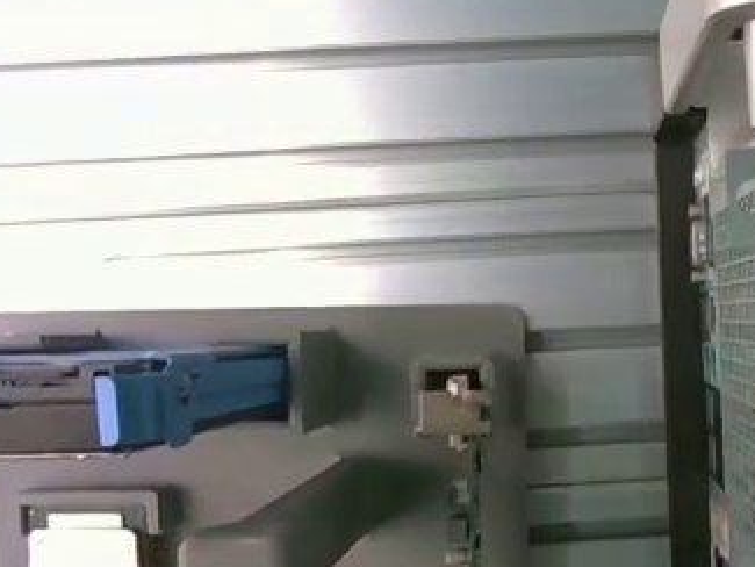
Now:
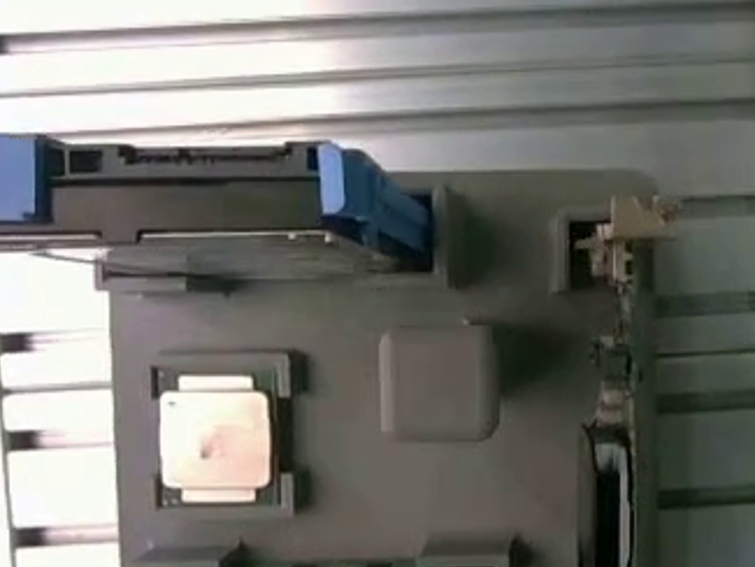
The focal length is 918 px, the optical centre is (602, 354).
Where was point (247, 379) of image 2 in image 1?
[116, 517]
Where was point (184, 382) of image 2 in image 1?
[53, 520]
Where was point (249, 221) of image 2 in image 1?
[36, 444]
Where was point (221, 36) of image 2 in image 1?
[97, 170]
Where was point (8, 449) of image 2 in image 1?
out of view
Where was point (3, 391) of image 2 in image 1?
out of view
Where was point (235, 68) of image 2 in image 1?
[110, 202]
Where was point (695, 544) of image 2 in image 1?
out of view
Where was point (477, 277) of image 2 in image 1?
[346, 412]
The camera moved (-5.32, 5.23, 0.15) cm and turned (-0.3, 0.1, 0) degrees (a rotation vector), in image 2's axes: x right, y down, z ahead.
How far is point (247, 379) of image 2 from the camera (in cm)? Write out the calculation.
In image 1: (116, 517)
Lens distortion: small
Without the rotation = (116, 517) rotated by (0.3, -0.1, 0) degrees = (114, 512)
Shift in x = 114 - 247 = -133 px
Pixels from centre = 114 - 602 = -488 px
Depth = (focal length * move right - pixels from centre * move ahead) / shift = (918 * (-5.32) - (-488) * 0.15) / (-133) = (-4883.76 - (-73.2)) / (-133) = -4810.56 / (-133) = 36.2 cm
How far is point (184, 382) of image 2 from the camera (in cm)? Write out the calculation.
In image 1: (53, 520)
Lens distortion: small
Without the rotation = (53, 520) rotated by (0.3, -0.1, 0) degrees = (51, 515)
Shift in x = 51 - 184 = -133 px
Pixels from centre = 51 - 602 = -551 px
Depth = (focal length * move right - pixels from centre * move ahead) / shift = (918 * (-5.32) - (-551) * 0.15) / (-133) = (-4883.76 - (-82.65)) / (-133) = -4801.11 / (-133) = 36.1 cm
